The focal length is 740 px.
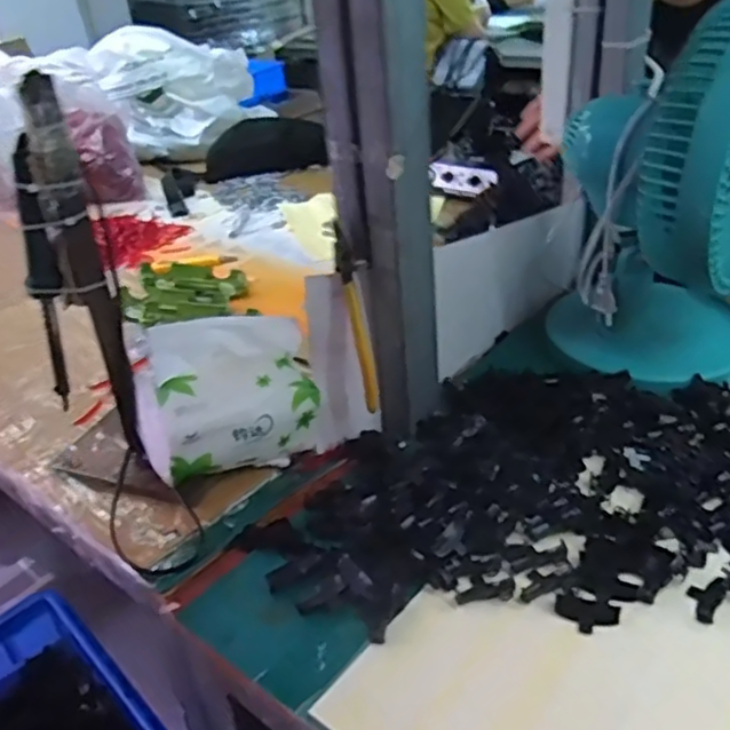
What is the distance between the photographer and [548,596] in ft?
1.622

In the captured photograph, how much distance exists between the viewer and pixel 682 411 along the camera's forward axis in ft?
2.143

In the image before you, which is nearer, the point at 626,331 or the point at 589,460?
the point at 589,460

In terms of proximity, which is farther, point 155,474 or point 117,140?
point 117,140

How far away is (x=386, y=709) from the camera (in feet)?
1.436

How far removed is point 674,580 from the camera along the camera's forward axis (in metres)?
0.499

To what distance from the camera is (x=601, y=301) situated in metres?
0.723

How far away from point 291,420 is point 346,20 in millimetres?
307

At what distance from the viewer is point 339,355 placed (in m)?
0.631

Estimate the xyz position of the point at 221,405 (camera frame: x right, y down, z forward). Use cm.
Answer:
(-11.4, 3.2, 58.6)

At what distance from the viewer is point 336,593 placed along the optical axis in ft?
1.679

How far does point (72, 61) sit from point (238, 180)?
1010 millimetres

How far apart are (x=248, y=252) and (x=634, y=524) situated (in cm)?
70.1

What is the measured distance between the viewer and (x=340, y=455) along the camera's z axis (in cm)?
65.2

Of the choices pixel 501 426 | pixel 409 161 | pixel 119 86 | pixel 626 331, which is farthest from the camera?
pixel 119 86

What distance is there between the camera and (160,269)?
958 mm

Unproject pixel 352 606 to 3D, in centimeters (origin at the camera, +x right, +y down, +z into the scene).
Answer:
(-0.8, 16.5, 50.5)

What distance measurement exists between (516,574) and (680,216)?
0.976 feet

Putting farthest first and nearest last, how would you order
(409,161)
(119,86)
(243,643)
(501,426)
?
(119,86) → (501,426) → (409,161) → (243,643)

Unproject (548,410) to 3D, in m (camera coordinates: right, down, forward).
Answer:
(0.165, 0.041, 0.663)

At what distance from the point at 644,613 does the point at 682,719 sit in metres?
0.072

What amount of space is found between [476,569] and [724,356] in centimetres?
35.6

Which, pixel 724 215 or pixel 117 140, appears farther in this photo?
pixel 117 140
